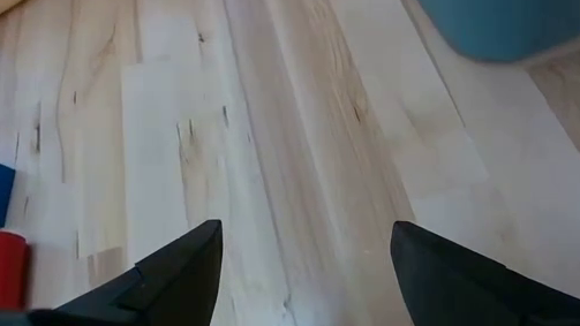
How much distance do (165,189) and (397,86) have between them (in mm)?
164

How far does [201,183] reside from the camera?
0.794ft

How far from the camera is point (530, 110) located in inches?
8.25

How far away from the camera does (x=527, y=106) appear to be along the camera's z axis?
0.211 m

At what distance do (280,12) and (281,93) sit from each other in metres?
0.074

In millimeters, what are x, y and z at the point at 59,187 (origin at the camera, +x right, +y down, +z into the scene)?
(-173, 18, 271)

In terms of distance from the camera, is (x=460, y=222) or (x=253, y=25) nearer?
(x=460, y=222)

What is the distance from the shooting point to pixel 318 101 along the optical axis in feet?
0.802

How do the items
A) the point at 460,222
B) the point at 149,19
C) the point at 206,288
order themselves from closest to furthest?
the point at 206,288 < the point at 460,222 < the point at 149,19

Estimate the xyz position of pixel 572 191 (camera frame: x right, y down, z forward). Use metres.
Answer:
(0.140, 0.014, 0.189)

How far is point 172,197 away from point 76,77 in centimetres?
15.9

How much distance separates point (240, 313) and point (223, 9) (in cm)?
23.0

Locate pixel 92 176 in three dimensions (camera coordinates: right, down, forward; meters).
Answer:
(-0.144, 0.010, 0.267)

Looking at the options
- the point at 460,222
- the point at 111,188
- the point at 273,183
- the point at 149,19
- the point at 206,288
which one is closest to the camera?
the point at 206,288

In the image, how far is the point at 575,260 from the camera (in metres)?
0.177

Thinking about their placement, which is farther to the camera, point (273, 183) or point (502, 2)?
point (273, 183)

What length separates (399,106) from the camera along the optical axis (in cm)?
23.0

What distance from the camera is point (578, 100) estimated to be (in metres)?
0.206

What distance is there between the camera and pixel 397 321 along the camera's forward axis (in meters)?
0.184

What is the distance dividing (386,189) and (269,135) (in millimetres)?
82

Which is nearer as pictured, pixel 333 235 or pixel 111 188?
pixel 333 235

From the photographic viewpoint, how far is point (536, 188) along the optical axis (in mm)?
193

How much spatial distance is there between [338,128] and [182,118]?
113mm
